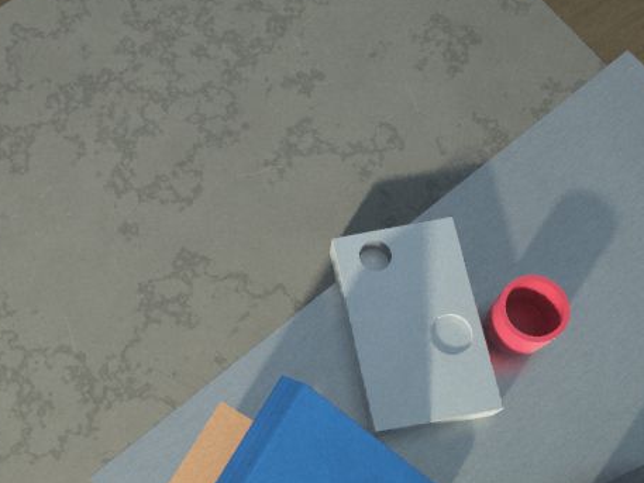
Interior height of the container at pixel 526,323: 38 mm
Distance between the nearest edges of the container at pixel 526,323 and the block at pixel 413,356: 9 mm
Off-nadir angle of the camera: 20°
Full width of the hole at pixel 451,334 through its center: 25 mm
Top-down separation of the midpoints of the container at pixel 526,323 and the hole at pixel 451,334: 49 mm
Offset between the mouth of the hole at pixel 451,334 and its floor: 3 mm
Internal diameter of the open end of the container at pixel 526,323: 34 mm
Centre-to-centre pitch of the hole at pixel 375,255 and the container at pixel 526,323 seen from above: 99 mm
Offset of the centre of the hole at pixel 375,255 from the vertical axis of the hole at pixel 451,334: 67 mm
